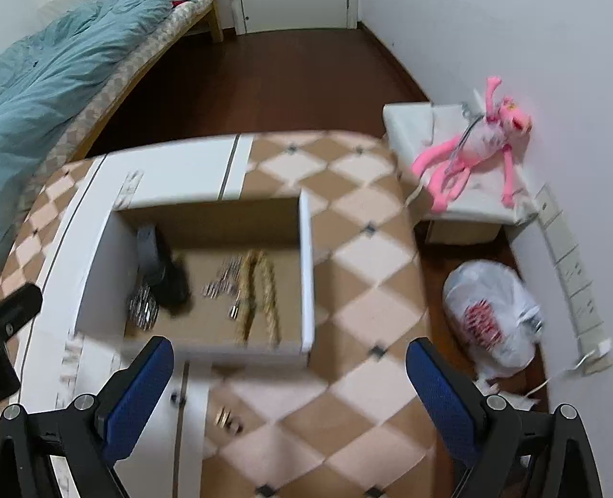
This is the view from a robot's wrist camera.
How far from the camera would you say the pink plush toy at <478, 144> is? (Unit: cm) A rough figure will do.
That's 62 cm.
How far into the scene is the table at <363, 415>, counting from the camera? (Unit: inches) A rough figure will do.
About 8 in from the camera.
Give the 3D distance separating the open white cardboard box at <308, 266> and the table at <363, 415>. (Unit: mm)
The distance is about 126 mm.
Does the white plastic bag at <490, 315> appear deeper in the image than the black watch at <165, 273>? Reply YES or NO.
YES
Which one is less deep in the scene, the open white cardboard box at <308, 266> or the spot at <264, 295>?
The open white cardboard box at <308, 266>.
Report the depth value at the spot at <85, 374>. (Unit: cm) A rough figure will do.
Looks like 21 cm.
